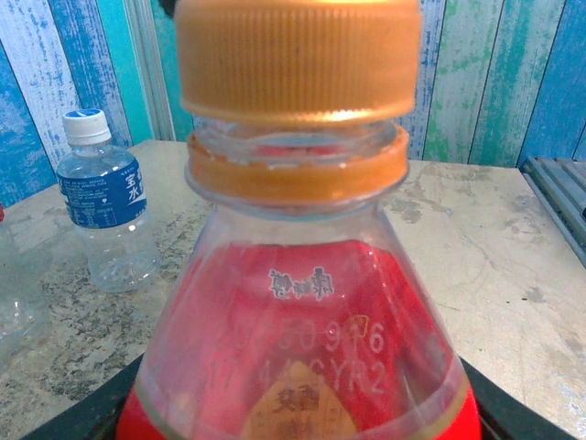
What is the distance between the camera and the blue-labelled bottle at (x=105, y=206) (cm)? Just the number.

28.9

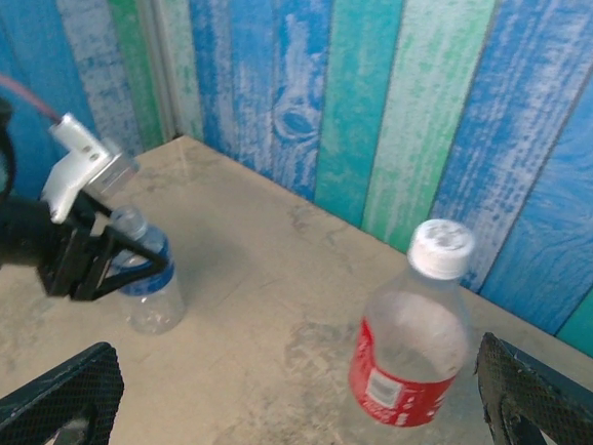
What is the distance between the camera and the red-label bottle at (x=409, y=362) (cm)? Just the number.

24.6

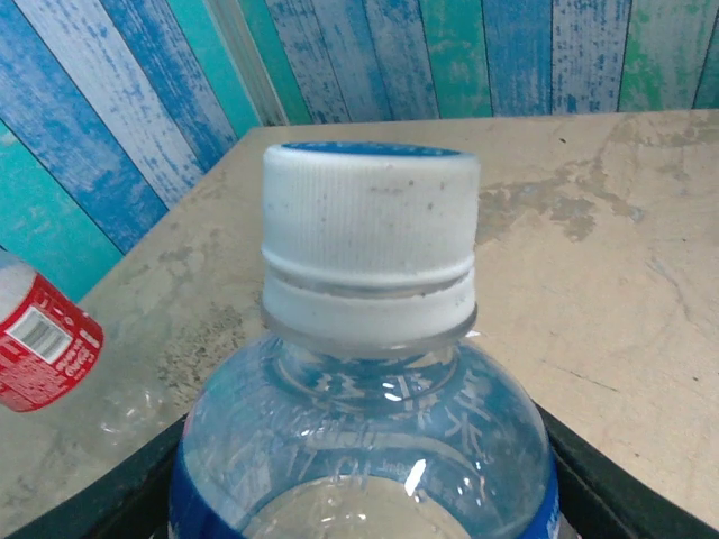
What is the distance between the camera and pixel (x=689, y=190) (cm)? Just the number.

39.7

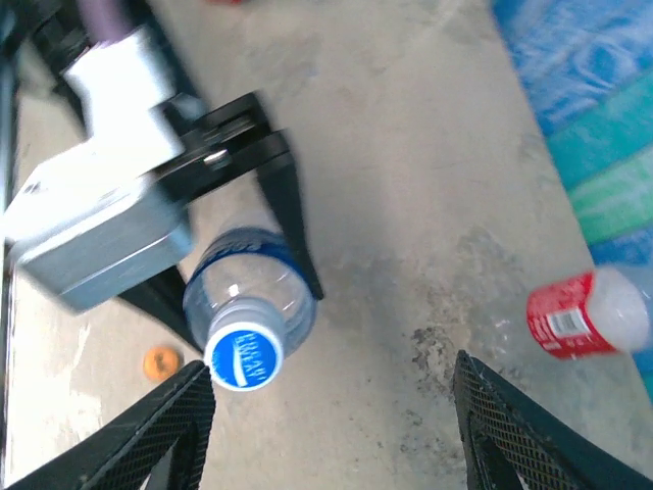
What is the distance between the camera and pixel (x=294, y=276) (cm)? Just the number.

19.0

